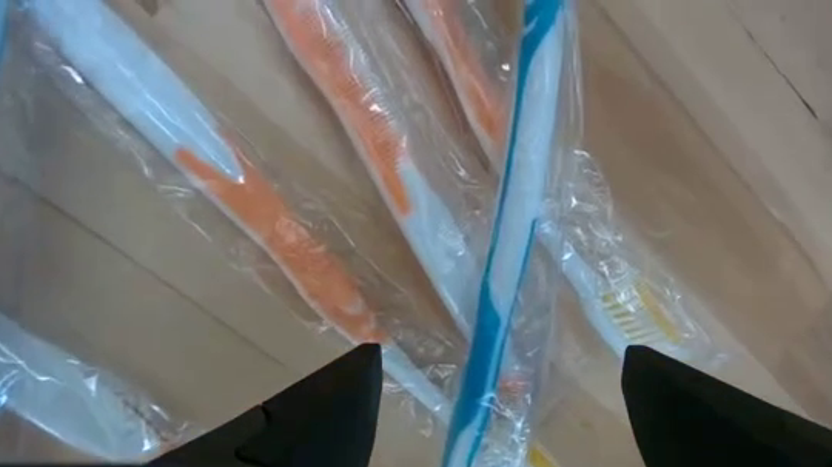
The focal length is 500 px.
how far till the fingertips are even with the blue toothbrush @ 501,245 1.1cm
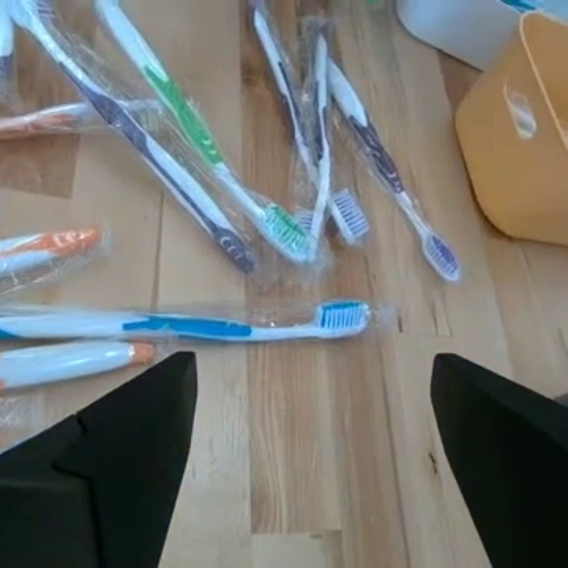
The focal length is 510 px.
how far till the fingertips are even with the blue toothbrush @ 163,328 10.9cm
